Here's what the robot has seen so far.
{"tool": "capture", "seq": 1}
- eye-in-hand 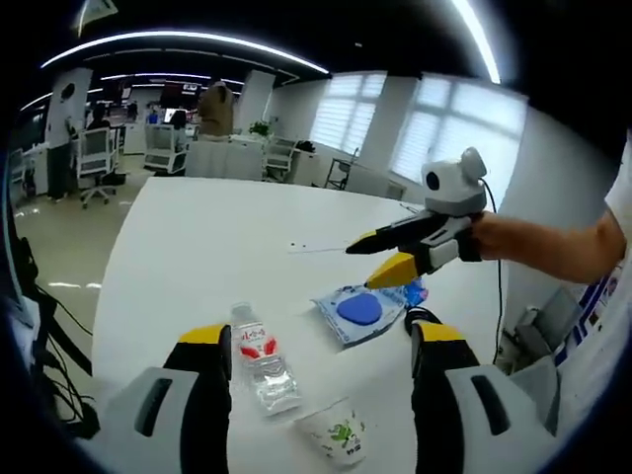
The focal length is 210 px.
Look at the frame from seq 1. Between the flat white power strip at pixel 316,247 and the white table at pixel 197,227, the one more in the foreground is the white table.
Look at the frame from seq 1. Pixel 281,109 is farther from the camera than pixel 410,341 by 5.0 m.
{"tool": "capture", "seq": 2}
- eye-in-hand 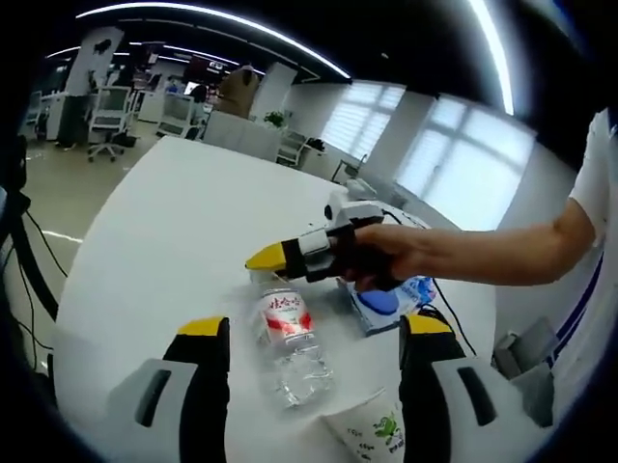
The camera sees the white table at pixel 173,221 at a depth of 0.3 m.
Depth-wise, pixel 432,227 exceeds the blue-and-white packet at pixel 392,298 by 2.0 m.
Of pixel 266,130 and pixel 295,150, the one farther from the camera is pixel 295,150.
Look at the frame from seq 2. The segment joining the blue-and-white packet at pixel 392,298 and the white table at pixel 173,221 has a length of 0.4 m.
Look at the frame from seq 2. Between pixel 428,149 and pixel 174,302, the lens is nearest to pixel 174,302.
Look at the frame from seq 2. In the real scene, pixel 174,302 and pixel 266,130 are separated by 1.1 m, point to point.
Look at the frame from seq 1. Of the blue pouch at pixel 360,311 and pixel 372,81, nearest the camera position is the blue pouch at pixel 360,311.
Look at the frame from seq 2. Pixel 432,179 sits 2.4 m from the camera.
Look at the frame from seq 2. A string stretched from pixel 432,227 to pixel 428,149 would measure 1.2 m.
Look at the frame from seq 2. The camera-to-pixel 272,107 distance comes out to 5.0 m.
